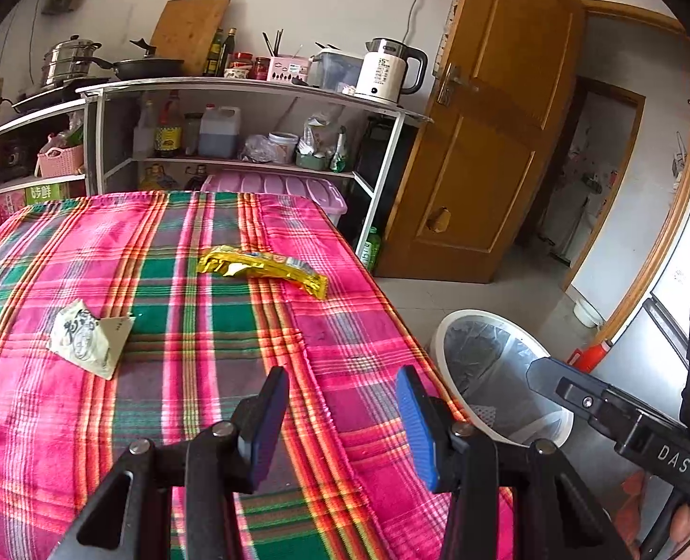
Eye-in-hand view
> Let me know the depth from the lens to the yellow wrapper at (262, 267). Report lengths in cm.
25.7 cm
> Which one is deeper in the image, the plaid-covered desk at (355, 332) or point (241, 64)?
Point (241, 64)
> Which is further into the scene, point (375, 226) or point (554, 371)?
Point (375, 226)
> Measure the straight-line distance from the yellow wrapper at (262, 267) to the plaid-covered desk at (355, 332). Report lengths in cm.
10.2 cm
